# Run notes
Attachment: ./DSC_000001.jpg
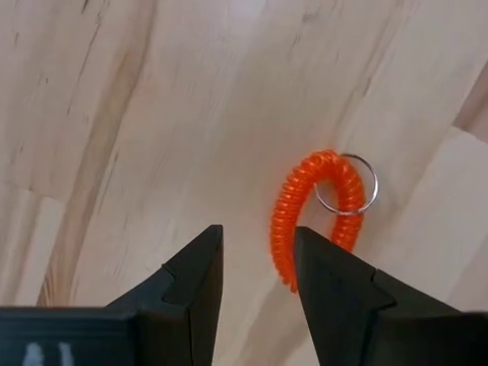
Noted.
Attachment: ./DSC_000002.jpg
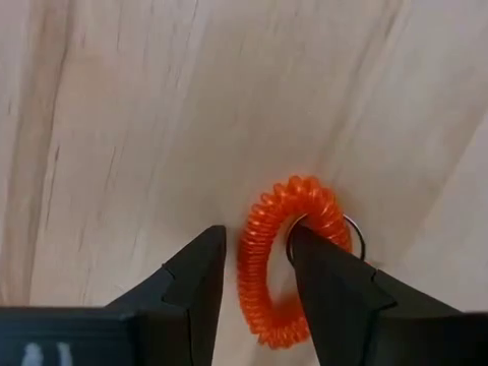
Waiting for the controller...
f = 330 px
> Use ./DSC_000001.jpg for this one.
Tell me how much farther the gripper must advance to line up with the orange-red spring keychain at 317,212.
29 mm
